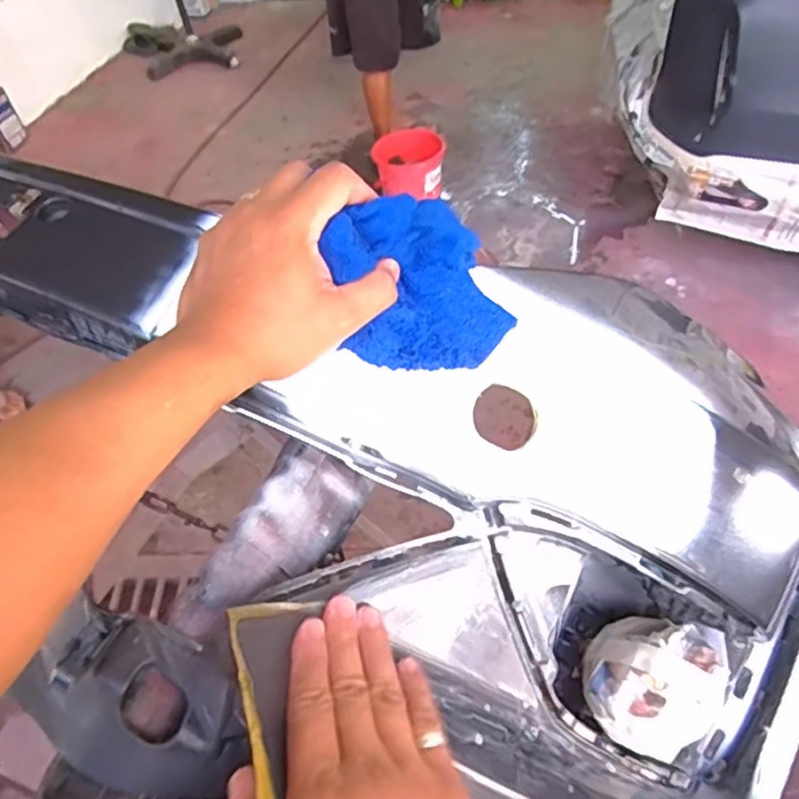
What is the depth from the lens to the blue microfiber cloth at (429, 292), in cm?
40.8
